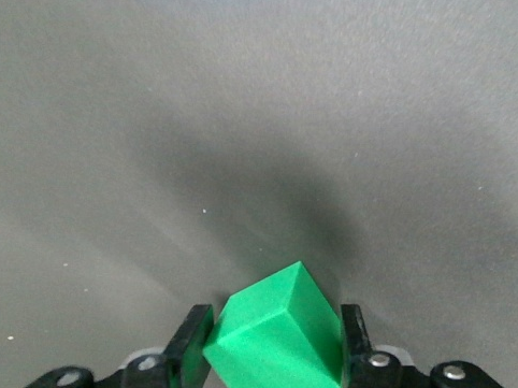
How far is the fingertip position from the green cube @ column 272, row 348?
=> approx. 3.3 centimetres
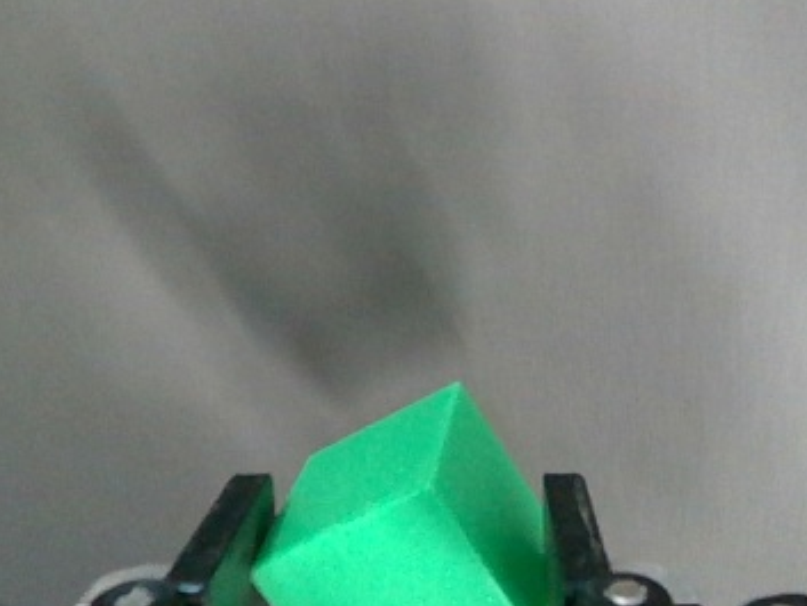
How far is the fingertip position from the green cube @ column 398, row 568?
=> approx. 3.0 centimetres
